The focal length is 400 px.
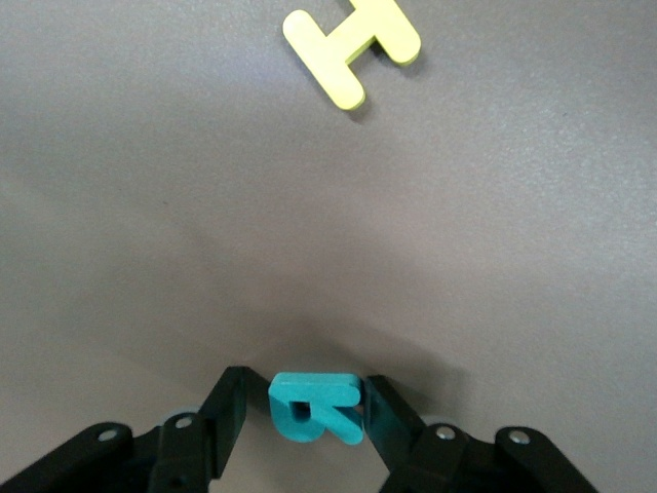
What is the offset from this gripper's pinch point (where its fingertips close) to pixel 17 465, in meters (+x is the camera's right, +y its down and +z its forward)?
(-0.133, 0.036, 0.017)

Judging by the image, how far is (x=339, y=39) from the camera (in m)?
0.113

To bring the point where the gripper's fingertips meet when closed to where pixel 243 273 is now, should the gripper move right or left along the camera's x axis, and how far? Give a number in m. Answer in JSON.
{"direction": "left", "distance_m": 0.021}

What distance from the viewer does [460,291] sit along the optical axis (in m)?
0.133

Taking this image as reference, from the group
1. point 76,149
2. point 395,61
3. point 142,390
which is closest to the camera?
point 395,61

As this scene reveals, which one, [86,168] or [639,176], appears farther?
[86,168]

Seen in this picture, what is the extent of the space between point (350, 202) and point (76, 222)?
0.336ft

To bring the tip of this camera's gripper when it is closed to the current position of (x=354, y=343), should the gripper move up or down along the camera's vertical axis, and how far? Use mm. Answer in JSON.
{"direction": "up", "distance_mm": 29}

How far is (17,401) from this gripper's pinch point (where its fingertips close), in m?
0.127

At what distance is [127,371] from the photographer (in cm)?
16.0

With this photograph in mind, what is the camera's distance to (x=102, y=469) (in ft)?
0.322

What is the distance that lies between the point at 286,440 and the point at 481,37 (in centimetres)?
15.6

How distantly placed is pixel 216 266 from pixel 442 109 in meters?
0.093

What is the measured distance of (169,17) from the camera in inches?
4.91

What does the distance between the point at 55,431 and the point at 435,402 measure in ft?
0.536

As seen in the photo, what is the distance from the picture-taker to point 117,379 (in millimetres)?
162

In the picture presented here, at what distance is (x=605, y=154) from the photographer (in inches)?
4.60

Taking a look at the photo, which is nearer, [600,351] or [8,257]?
[600,351]

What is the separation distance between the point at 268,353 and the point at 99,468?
2.50 inches

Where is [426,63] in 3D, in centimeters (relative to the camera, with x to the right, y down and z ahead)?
(2.8, -5.6, 11.8)

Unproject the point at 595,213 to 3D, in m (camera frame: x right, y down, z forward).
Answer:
(0.081, -0.012, 0.121)

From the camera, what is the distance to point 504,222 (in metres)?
0.126

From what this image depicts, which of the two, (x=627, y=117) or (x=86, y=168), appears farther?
(x=86, y=168)

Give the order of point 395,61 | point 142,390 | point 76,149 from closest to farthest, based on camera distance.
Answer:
point 395,61, point 76,149, point 142,390

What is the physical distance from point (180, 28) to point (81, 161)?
5.9 cm

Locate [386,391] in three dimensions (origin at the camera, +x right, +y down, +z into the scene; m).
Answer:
(0.019, 0.049, 0.138)

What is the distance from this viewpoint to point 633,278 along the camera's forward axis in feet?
0.408
